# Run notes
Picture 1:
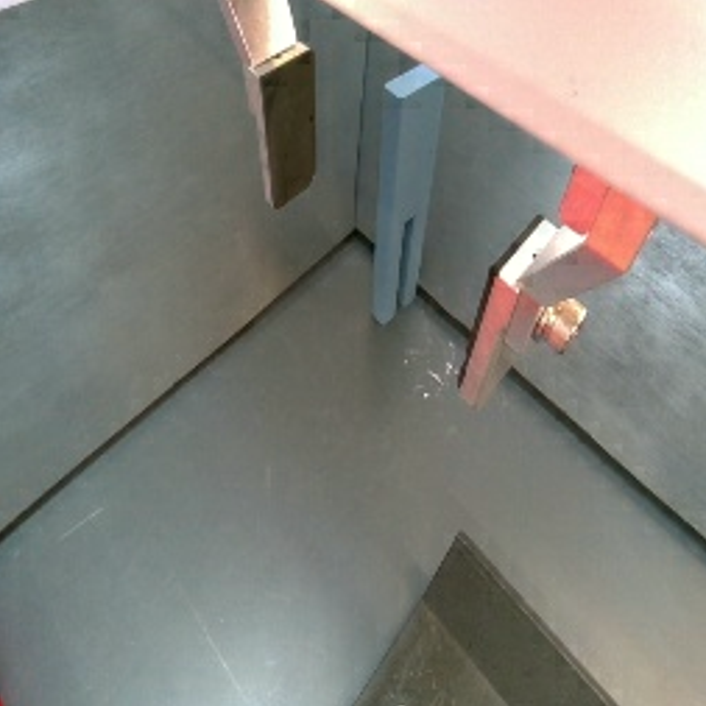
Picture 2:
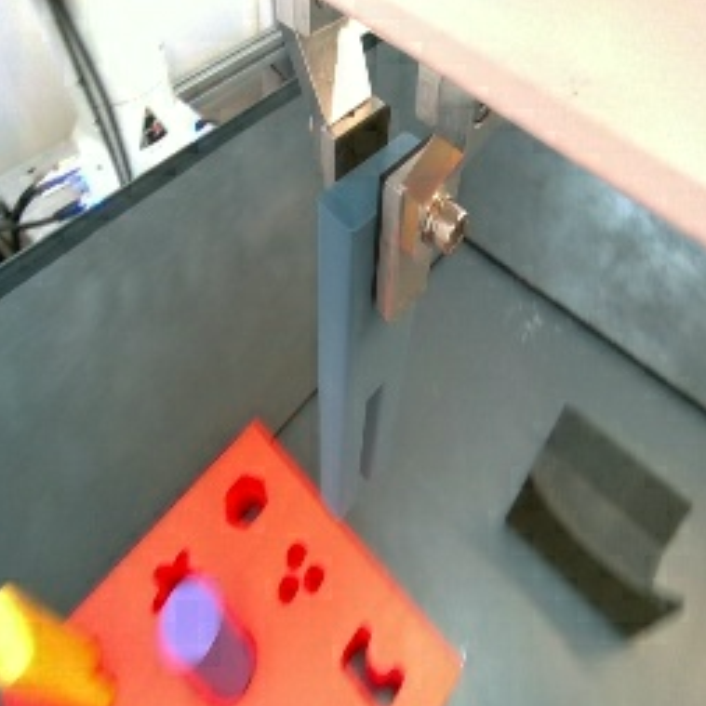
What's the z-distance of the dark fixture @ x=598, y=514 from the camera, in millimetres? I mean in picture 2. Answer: About 411 millimeters.
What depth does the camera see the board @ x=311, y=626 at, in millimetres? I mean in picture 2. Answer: Looks like 322 millimeters.
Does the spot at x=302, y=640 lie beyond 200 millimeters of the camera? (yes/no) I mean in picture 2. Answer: Yes.
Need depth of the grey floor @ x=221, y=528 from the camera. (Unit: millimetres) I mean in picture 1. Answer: Somewhere near 286 millimeters.
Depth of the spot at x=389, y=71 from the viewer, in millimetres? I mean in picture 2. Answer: 527 millimeters or so.
